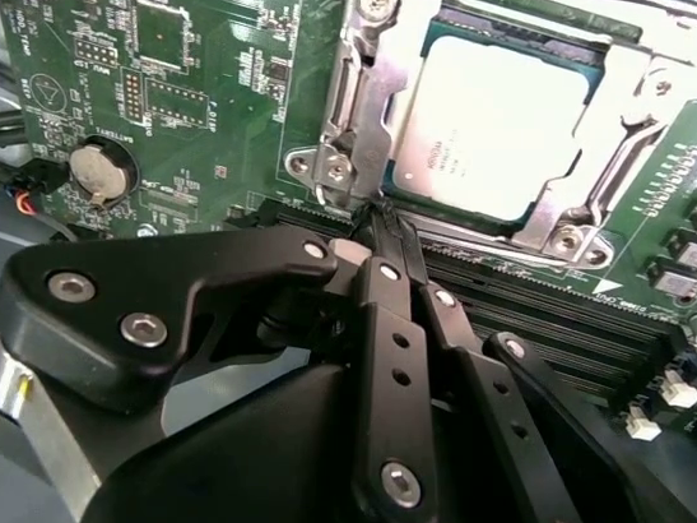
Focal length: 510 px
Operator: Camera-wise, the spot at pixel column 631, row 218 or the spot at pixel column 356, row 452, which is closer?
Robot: spot at pixel column 356, row 452
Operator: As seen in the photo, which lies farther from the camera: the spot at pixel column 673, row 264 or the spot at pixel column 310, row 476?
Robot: spot at pixel column 673, row 264
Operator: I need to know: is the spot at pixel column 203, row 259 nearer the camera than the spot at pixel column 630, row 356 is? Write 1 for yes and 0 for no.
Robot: 1
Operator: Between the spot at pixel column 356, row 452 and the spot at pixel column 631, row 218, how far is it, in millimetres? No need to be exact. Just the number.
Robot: 118
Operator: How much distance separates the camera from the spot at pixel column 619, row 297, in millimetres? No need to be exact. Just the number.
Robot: 161
